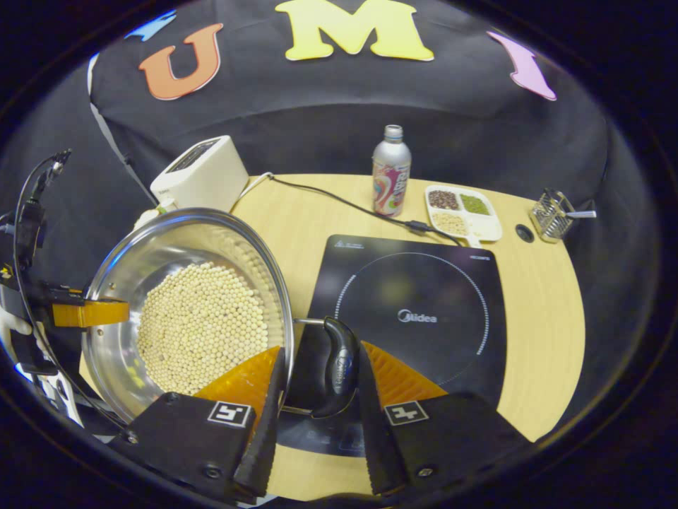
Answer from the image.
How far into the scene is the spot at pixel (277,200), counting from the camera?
511 millimetres.
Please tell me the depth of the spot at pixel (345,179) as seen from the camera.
549 millimetres.
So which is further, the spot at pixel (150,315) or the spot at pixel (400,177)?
The spot at pixel (400,177).
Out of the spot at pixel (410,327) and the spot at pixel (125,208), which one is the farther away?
The spot at pixel (125,208).
